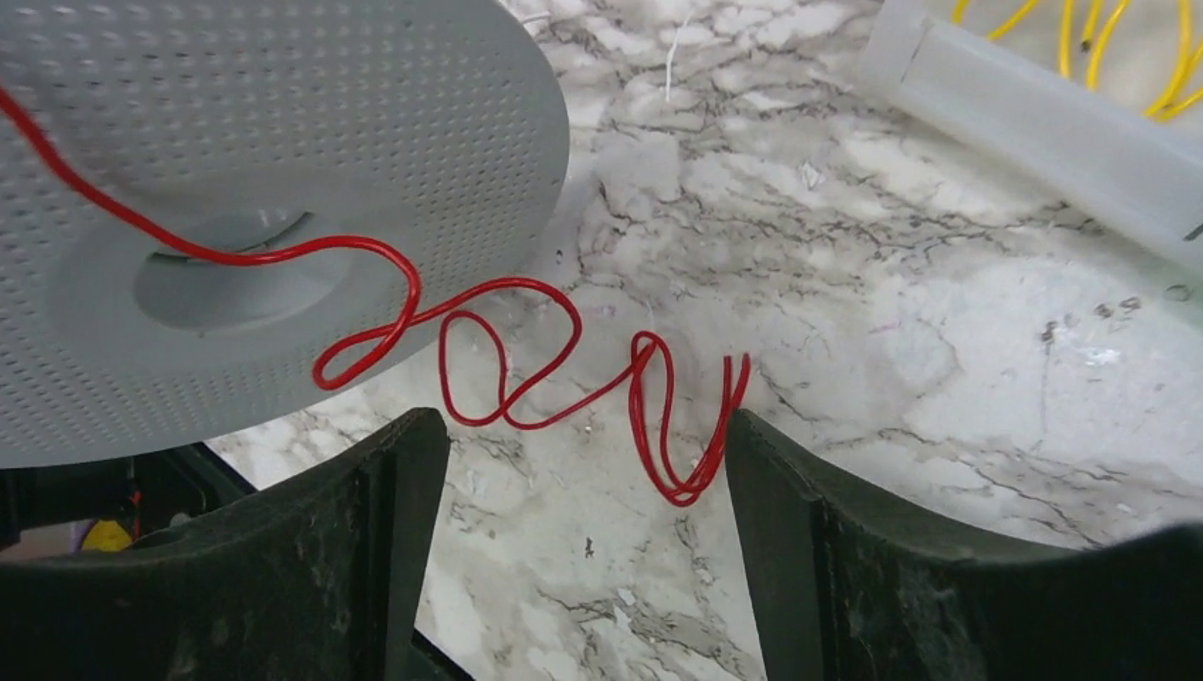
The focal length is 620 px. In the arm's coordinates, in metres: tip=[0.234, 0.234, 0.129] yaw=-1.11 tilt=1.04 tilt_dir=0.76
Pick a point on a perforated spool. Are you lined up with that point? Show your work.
Perforated spool: at (361, 114)
Where the gripper would land if lowered straight down: (719, 415)
Error right in the picture ≈ -0.031 m
Error up in the picture ≈ 0.067 m
Picture right, in the arm's axes = (cos(yaw), sin(yaw)) = (cos(-1.11), sin(-1.11)) = (0.445, -0.896)
Picture up, in the arm's axes = (-sin(yaw), cos(yaw)) = (0.896, 0.445)
Move = error right × picture right + error up × picture up = -0.031 × (0.445, -0.896) + 0.067 × (0.896, 0.445) = (0.046, 0.058) m
Target = tip + move = (0.234, 0.234) + (0.046, 0.058) = (0.280, 0.292) m
Length of the move = √(0.046² + 0.058²) = 0.074 m
Lined up (within 0.02 m)? 0.074 ≥ 0.02, so no
